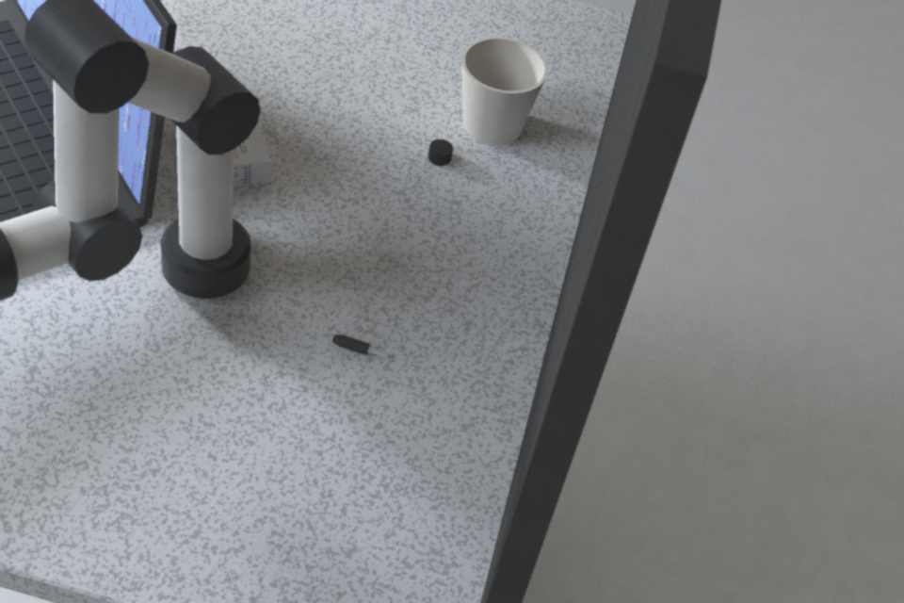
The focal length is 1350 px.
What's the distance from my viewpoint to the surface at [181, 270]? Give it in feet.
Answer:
about 3.6 feet
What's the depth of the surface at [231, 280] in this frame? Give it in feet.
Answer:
about 3.7 feet
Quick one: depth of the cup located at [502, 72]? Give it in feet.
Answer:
about 4.3 feet
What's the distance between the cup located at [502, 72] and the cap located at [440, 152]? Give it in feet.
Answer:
about 0.4 feet
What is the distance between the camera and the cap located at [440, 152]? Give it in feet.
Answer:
about 4.1 feet
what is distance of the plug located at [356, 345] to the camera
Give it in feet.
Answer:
about 3.6 feet
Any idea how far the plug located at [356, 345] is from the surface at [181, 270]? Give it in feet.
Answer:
about 0.5 feet
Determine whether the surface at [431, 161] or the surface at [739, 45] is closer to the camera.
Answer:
the surface at [431, 161]
